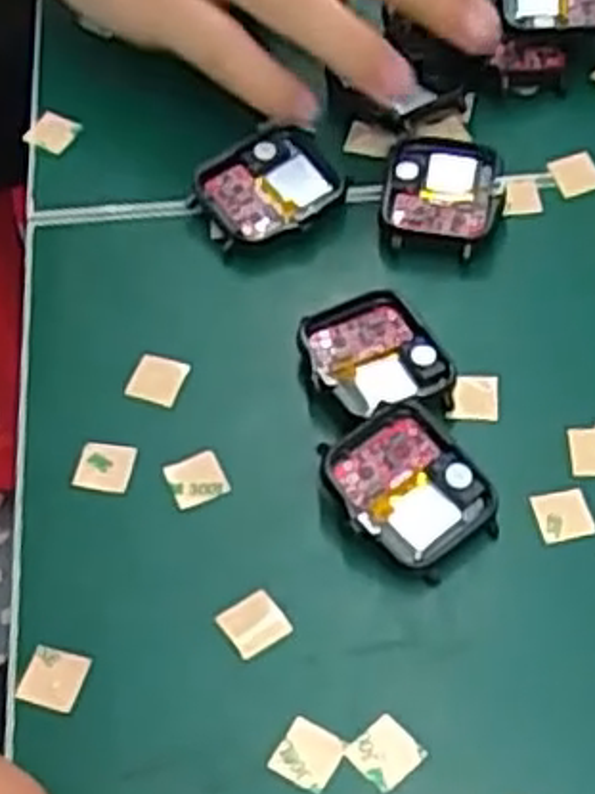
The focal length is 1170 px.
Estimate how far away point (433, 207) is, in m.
0.379
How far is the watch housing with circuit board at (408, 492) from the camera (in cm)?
32.2
